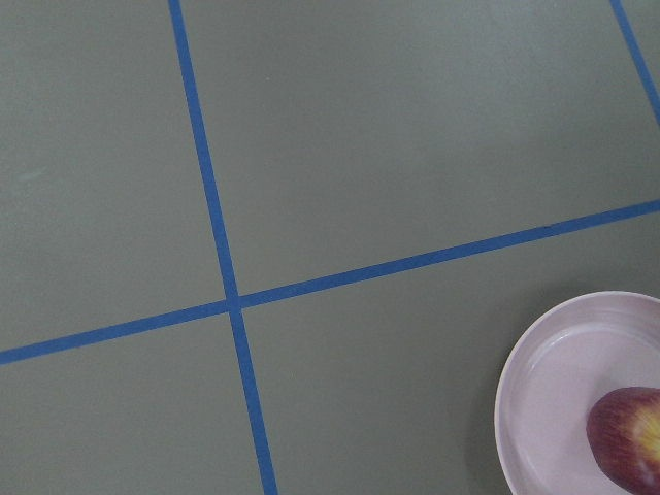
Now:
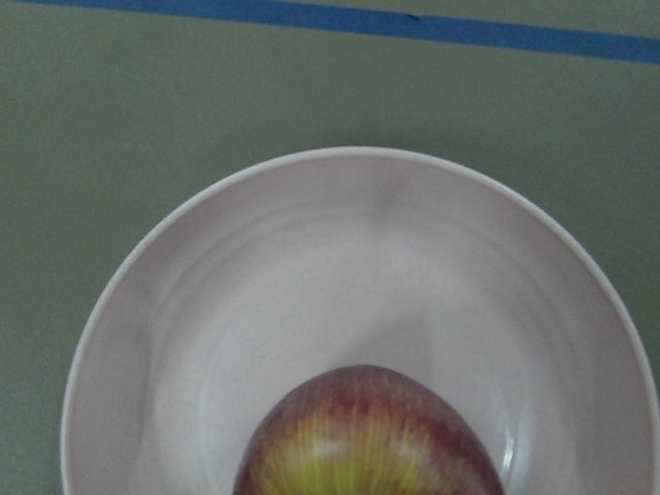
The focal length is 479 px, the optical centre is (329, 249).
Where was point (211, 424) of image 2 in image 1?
[549, 451]
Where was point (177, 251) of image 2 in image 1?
[510, 373]
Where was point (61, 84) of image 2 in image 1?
[401, 314]
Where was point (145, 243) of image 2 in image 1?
[504, 374]
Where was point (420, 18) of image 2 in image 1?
[550, 227]
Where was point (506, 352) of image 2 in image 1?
[658, 361]
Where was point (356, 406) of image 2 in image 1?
[651, 399]
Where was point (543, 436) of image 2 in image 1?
out of view
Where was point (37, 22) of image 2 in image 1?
[376, 288]
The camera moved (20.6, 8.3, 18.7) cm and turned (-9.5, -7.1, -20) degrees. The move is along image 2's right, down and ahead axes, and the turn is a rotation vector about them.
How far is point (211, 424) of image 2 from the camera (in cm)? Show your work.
In image 1: (549, 451)
Lens distortion: small
With the camera's turn undone = (549, 451) rotated by (9.5, 7.1, 20) degrees = (536, 443)
Disparity in x = 536 - 211 = 325 px
Pixels from centre = 536 - 329 = 207 px
Depth = (focal length * move right - pixels from centre * move ahead) / disparity = (479 * 20.6 - 207 * 18.7) / 325 = (9867.4 - 3870.9) / 325 = 5996.5 / 325 = 18.5 cm
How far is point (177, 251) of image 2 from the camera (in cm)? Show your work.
In image 1: (510, 373)
Lens distortion: small
With the camera's turn undone = (510, 373) rotated by (9.5, 7.1, 20) degrees = (530, 361)
Disparity in x = 530 - 177 = 353 px
Pixels from centre = 530 - 329 = 201 px
Depth = (focal length * move right - pixels from centre * move ahead) / disparity = (479 * 20.6 - 201 * 18.7) / 353 = (9867.4 - 3758.7) / 353 = 6108.7 / 353 = 17.3 cm
